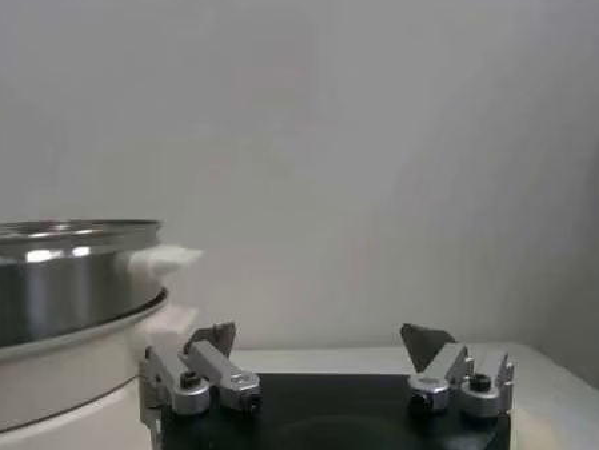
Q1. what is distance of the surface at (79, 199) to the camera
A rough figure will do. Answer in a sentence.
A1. As far as I can tell, the surface at (79, 199) is 67 centimetres from the camera.

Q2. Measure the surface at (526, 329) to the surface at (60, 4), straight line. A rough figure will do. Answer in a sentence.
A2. Going straight from the surface at (526, 329) to the surface at (60, 4) covers 89 centimetres.

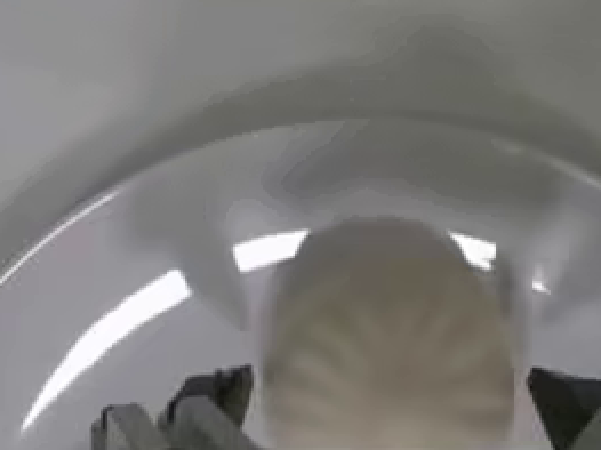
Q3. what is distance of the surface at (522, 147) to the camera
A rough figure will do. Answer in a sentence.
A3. As far as I can tell, the surface at (522, 147) is 23 centimetres from the camera.

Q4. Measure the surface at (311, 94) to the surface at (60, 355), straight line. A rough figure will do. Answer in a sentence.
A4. Going straight from the surface at (311, 94) to the surface at (60, 355) covers 12 centimetres.

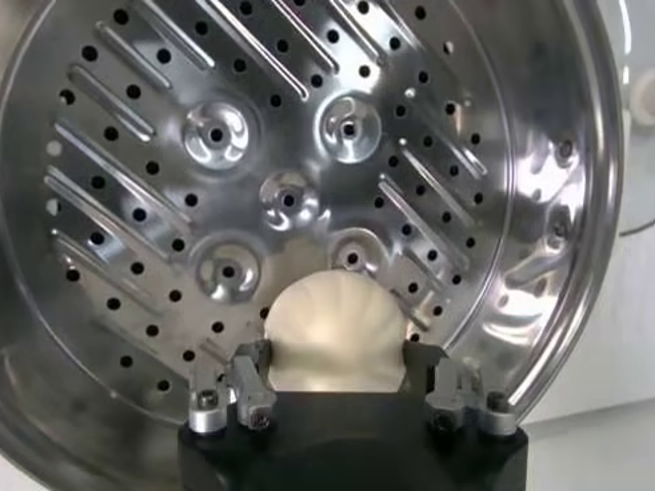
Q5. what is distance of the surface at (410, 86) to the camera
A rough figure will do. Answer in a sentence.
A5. As far as I can tell, the surface at (410, 86) is 25 centimetres from the camera.

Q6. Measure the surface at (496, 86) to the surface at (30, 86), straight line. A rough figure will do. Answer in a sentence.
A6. Going straight from the surface at (496, 86) to the surface at (30, 86) covers 25 centimetres.

